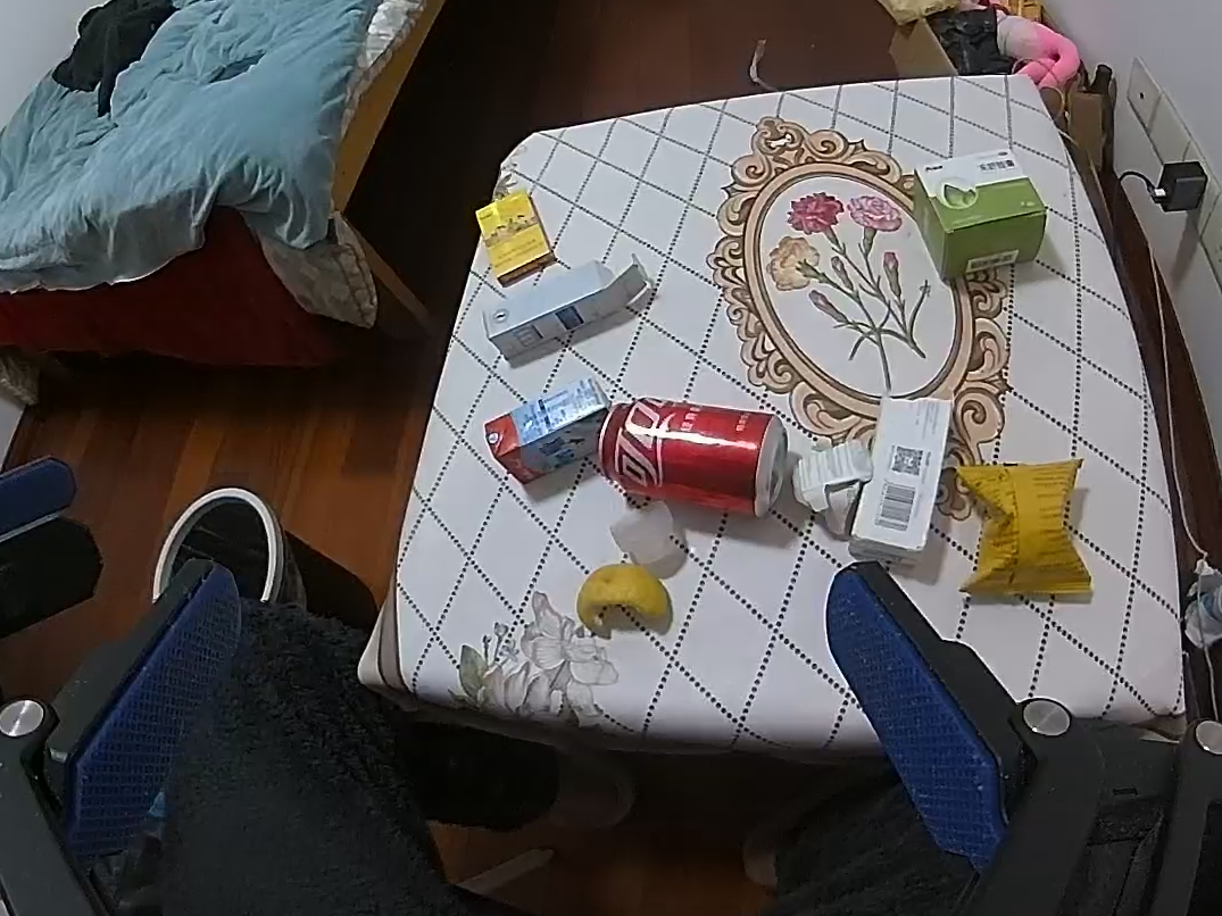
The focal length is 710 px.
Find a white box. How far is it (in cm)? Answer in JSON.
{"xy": [535, 314], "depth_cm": 55.8}
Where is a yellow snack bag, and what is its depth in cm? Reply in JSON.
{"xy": [1028, 555], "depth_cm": 30.9}
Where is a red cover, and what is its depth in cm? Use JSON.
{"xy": [219, 308], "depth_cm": 114.4}
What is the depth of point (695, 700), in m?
0.388
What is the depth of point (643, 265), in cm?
58.6
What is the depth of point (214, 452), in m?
1.355
